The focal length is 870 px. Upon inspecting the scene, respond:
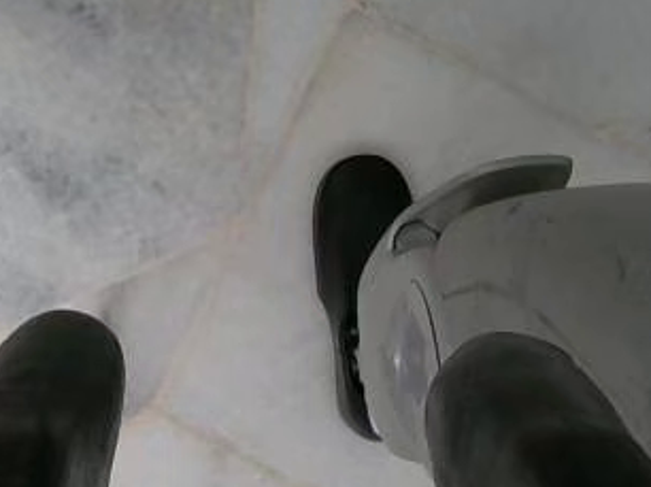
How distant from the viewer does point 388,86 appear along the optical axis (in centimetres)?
61.0

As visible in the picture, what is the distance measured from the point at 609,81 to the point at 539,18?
6.4 cm

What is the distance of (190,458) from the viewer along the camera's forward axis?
2.015 ft

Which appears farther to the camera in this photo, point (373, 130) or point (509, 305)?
point (373, 130)

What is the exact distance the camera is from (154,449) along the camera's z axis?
2.006 ft

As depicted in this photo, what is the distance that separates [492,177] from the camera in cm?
35.0

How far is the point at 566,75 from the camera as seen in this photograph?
62.2 cm

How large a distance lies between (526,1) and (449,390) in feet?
1.83

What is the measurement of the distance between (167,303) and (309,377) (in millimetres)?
115

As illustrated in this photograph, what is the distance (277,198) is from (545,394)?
522mm

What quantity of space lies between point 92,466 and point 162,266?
53.4cm

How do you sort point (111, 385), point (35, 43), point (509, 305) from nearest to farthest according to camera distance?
point (111, 385) → point (509, 305) → point (35, 43)

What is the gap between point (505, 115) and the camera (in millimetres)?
618

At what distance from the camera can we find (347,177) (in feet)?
1.92

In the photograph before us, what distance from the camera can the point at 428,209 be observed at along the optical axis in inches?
14.25

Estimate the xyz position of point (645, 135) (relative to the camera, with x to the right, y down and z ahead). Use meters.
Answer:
(0.213, -0.071, 0.628)

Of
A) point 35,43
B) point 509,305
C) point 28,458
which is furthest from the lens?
point 35,43

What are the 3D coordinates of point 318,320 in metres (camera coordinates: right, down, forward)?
(-0.007, 0.054, 0.611)

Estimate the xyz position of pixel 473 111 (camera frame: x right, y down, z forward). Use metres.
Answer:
(0.097, -0.088, 0.615)

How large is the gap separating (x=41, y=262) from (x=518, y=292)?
471 mm

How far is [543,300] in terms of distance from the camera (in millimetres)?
175

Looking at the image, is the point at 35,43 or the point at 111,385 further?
the point at 35,43
